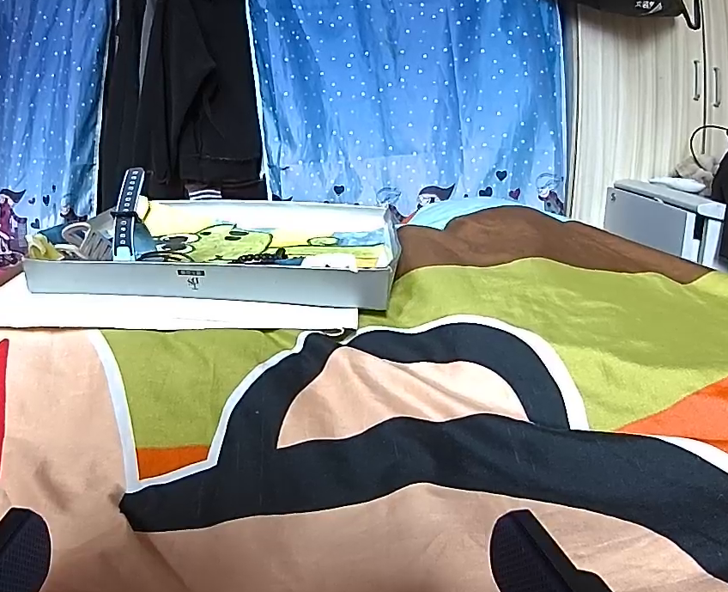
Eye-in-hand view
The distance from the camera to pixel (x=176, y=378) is thirty-six centimetres.
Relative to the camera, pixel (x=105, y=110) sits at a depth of one hundred seven centimetres.
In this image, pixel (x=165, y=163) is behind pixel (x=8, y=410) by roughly eighty centimetres.
